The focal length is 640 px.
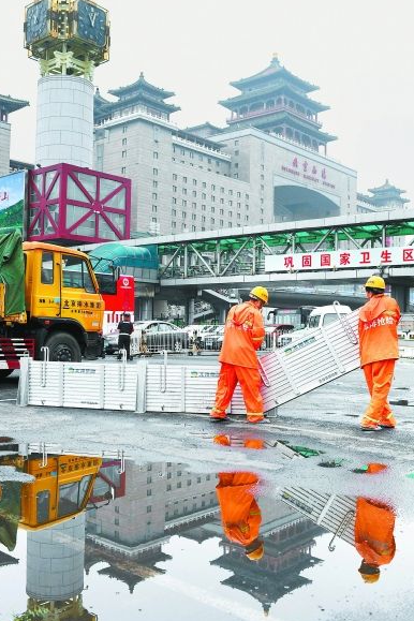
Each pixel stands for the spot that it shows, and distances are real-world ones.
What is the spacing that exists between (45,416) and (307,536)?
5893mm

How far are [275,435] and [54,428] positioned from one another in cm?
277

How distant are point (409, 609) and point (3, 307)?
1022 centimetres

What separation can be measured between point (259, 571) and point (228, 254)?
5219 centimetres

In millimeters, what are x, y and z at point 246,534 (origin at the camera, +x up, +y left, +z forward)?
(-1384, -242, 3918)

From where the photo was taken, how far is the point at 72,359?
13.1 metres

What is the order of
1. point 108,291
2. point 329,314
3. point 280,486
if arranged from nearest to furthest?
1. point 280,486
2. point 108,291
3. point 329,314

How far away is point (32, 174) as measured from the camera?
2579 inches

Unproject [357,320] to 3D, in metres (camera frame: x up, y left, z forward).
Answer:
(-0.13, -2.09, 8.80)

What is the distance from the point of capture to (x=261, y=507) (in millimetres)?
4482

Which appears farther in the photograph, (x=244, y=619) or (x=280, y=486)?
(x=280, y=486)

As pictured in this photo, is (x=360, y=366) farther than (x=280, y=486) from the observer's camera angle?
Yes

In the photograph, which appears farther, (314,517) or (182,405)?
(182,405)

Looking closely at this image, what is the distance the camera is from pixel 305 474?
18.3ft

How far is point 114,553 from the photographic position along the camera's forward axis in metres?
3.58

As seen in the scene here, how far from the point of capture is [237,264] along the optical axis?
5264 centimetres

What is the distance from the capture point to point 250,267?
5996 cm

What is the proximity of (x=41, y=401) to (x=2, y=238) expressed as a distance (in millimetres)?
3985

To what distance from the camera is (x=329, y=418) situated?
30.4 ft

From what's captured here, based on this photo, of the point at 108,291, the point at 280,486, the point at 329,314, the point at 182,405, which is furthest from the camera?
the point at 329,314

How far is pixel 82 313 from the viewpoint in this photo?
1334cm

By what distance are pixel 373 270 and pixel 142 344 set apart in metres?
20.9

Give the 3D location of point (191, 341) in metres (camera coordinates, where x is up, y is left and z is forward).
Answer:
(-1.50, 0.75, 30.70)
